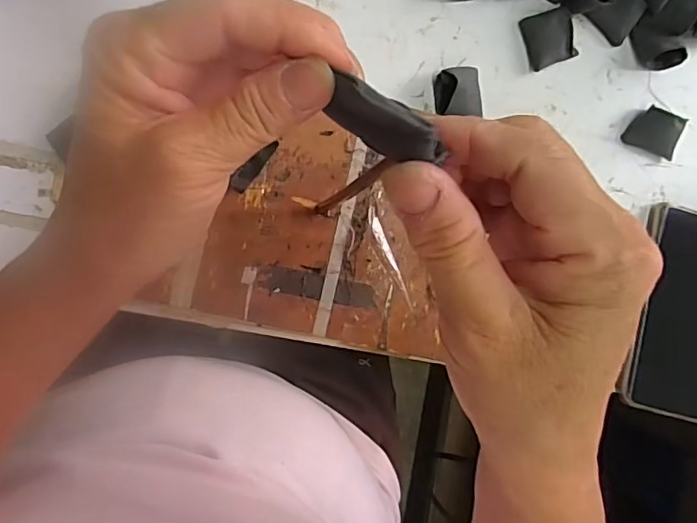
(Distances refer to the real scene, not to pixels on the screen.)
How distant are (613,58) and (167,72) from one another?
41.4cm

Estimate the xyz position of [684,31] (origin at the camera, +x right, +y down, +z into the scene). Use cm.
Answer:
(26.2, -18.4, 42.0)

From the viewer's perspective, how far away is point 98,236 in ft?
0.514

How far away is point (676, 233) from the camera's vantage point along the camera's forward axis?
0.482 m

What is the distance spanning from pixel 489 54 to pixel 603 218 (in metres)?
0.316

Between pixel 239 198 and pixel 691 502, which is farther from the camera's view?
pixel 691 502

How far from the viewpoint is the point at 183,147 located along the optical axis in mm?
142

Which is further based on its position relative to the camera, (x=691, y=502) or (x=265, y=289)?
(x=691, y=502)

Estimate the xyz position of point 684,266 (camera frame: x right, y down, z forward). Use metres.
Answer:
(0.282, 0.000, 0.476)

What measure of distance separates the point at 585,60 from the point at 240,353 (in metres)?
0.378

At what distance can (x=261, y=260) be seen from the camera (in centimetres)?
37.7

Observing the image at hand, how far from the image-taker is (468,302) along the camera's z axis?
0.155m

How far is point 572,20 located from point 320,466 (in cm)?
38.4

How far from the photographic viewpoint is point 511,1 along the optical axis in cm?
41.6

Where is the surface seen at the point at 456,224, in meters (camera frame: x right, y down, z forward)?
(0.030, -0.012, 0.152)

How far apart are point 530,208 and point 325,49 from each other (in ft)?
0.239

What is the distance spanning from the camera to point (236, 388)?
0.381m

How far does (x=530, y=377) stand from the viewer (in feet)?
0.518

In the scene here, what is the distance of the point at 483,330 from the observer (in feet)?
0.512

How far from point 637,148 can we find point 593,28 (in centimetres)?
10.4
